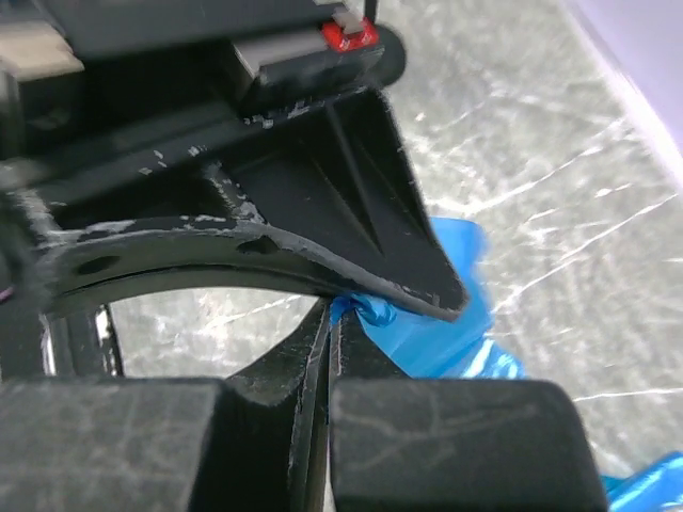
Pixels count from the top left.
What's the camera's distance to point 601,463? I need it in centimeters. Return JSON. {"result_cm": 43.9}
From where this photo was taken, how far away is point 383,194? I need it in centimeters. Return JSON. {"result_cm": 13.3}
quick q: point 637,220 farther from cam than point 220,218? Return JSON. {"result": true}
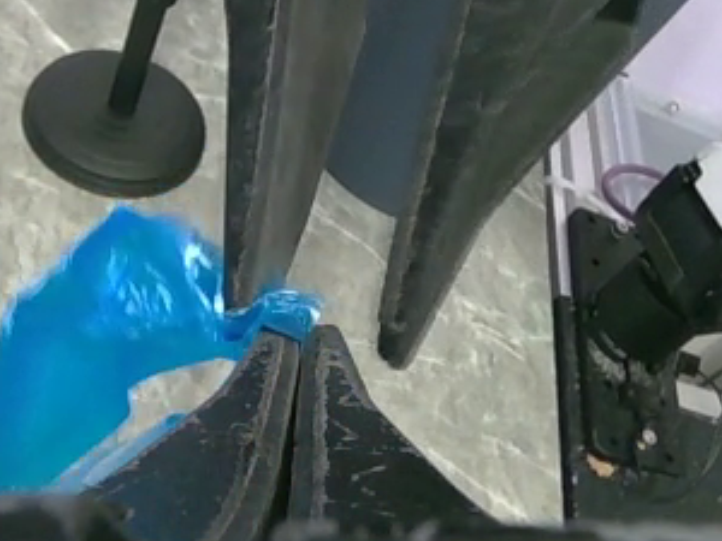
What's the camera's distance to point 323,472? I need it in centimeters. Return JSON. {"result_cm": 8.7}
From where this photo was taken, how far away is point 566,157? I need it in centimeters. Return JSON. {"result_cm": 73.8}
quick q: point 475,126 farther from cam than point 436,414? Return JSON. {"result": false}
